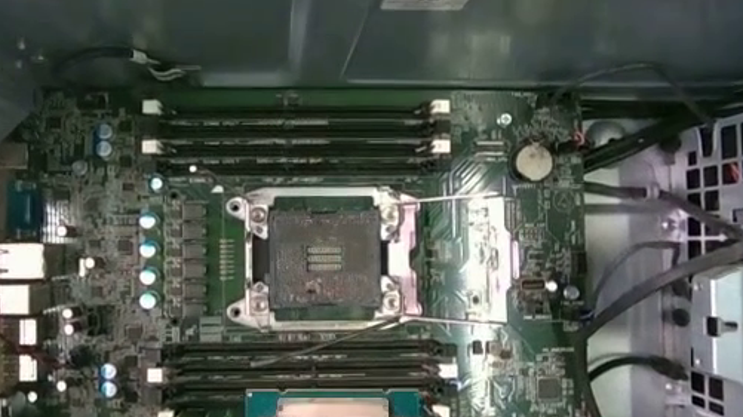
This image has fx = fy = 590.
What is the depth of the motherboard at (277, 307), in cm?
31.7
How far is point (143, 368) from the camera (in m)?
0.31
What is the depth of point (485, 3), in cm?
21.0
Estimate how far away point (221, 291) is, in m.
0.31
